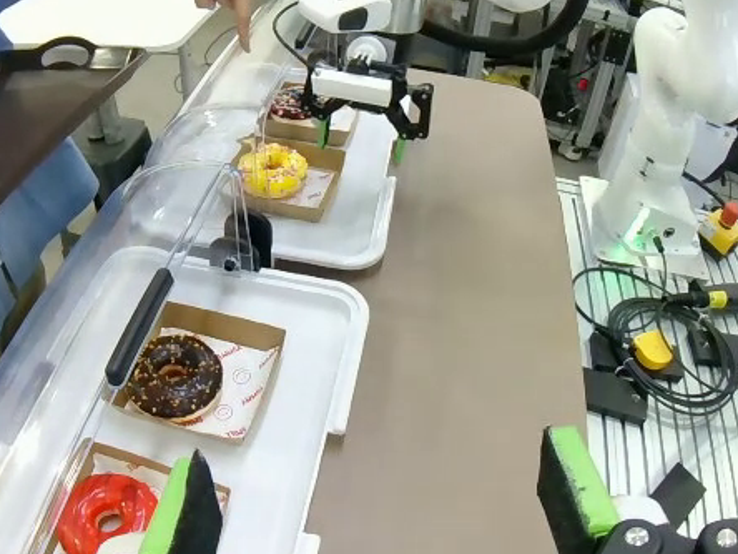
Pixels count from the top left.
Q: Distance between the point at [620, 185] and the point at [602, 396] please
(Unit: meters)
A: 0.395 m
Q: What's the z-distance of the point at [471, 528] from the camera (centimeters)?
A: 49.7 cm
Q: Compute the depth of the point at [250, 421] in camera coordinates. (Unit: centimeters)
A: 53.2 cm
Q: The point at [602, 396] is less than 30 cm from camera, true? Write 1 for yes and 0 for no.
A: 0
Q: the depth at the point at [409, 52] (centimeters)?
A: 59.1 cm
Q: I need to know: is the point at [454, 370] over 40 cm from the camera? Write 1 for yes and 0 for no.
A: 1
